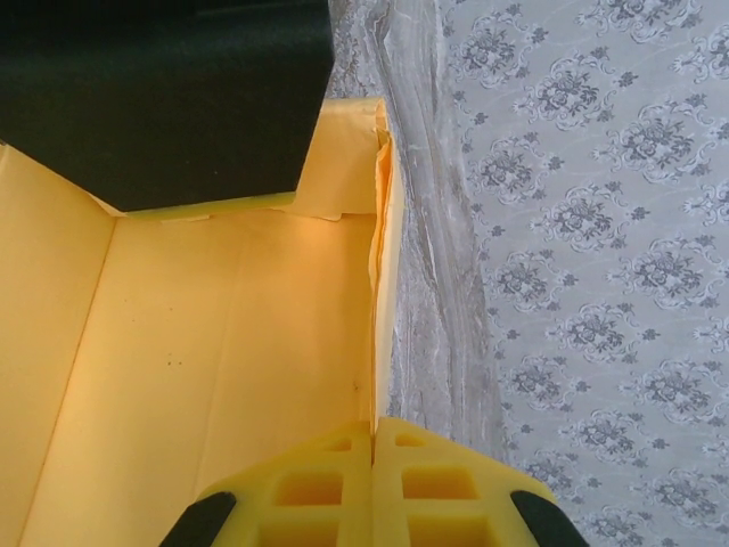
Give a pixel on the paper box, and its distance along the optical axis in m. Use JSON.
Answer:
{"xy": [205, 342], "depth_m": 0.143}

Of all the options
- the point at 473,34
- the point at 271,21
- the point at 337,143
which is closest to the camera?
the point at 271,21

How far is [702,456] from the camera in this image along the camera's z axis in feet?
1.39

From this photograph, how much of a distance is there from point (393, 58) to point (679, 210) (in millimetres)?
278

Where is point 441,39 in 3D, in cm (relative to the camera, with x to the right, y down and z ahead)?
(7.1, -22.1, 41.6)

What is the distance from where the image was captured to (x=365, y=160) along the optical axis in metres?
0.11

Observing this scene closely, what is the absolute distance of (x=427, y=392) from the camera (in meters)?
0.34

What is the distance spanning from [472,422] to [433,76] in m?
0.32

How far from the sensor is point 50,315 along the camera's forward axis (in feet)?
0.43

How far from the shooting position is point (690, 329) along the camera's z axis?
40.2 cm

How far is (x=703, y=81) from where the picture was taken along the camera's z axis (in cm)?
35.3

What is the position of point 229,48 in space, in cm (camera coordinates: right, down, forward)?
(-1.9, -3.1, 6.2)

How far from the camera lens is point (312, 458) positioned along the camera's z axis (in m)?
0.07

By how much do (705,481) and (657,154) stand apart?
1.046 feet

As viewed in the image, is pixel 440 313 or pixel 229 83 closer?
pixel 229 83

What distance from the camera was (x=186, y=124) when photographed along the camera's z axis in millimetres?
72

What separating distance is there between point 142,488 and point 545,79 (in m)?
0.44

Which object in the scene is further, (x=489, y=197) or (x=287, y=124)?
(x=489, y=197)
